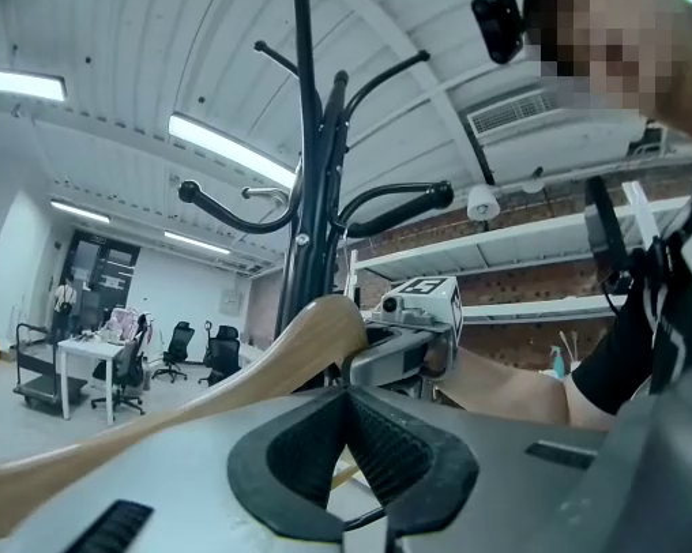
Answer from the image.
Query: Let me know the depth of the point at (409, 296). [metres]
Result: 0.250m
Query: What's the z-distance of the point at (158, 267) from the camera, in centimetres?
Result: 387.5cm
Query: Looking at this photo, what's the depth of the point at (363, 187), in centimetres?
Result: 235.9cm
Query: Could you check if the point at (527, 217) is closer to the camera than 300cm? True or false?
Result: true
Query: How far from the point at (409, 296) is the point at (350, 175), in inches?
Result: 89.2in
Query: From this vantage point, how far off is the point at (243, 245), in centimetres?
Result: 398.7cm
